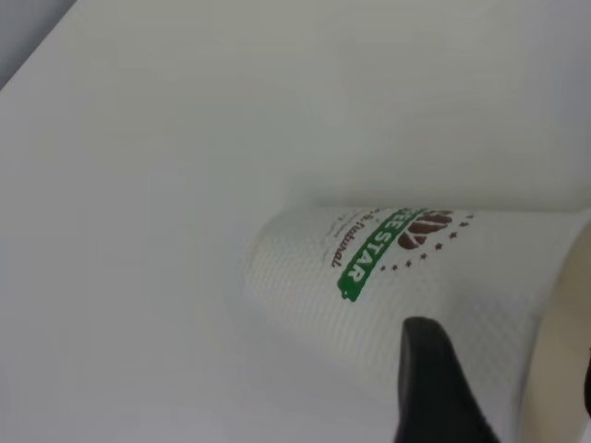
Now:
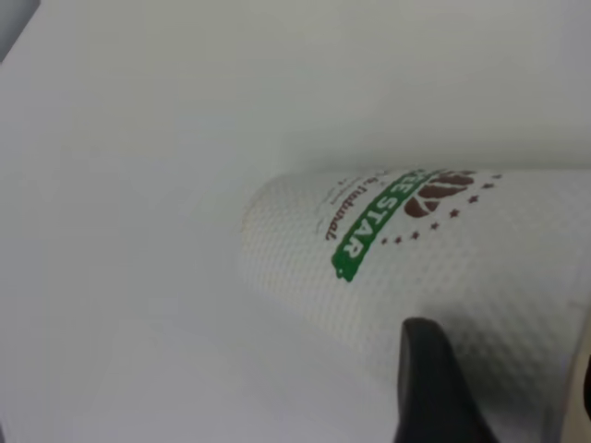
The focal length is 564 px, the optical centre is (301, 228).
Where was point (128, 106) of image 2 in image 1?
[128, 141]
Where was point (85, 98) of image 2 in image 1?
[83, 132]
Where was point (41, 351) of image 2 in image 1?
[27, 373]
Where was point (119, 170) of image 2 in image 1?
[117, 200]
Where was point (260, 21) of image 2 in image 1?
[259, 72]
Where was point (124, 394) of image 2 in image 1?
[116, 412]
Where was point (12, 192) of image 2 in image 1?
[1, 219]
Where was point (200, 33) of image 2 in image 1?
[201, 80]
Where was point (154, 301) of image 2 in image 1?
[150, 322]
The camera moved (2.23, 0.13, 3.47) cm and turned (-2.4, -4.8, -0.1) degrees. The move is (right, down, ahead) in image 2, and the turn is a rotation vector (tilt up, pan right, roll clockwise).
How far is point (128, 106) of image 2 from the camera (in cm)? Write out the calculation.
In image 1: (128, 141)
Lens distortion: small
Without the rotation = (128, 141) rotated by (2.4, 4.8, 0.1) degrees = (178, 119)
Disparity in x = 178 − 128 = 50 px
Pixels from centre = 178 − 301 = -123 px
Depth = (focal length × move right − pixels from centre × move ahead) ÷ disparity = (564 × 2.23 − (-123) × 3.47) ÷ 50 = (1257.72 − (-426.81)) ÷ 50 = 1684.53 ÷ 50 = 33.7 cm
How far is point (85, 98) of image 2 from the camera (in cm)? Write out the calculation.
In image 1: (83, 132)
Lens distortion: small
Without the rotation = (83, 132) rotated by (2.4, 4.8, 0.1) degrees = (134, 110)
Disparity in x = 134 − 85 = 49 px
Pixels from centre = 134 − 301 = -167 px
Depth = (focal length × move right − pixels from centre × move ahead) ÷ disparity = (564 × 2.23 − (-167) × 3.47) ÷ 49 = (1257.72 − (-579.49)) ÷ 49 = 1837.21 ÷ 49 = 37.5 cm
